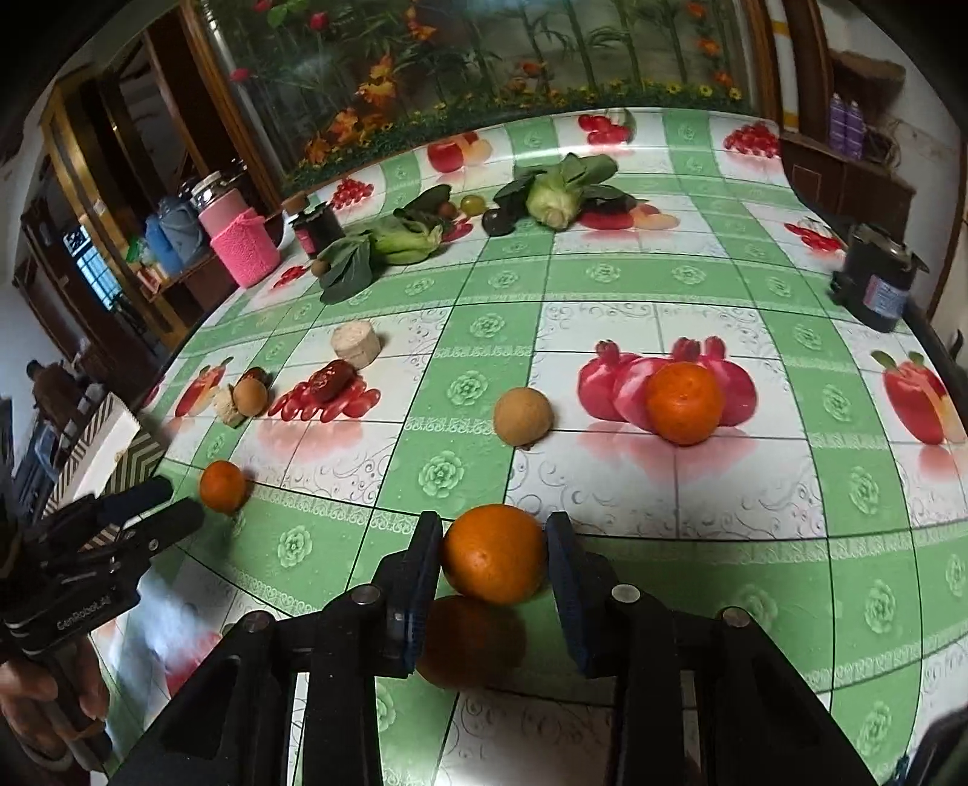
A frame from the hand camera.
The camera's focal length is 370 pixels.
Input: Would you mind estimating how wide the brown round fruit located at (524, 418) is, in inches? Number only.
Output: 1.0
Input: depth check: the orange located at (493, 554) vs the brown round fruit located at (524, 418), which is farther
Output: brown round fruit
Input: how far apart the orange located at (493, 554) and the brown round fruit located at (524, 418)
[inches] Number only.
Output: 2.4
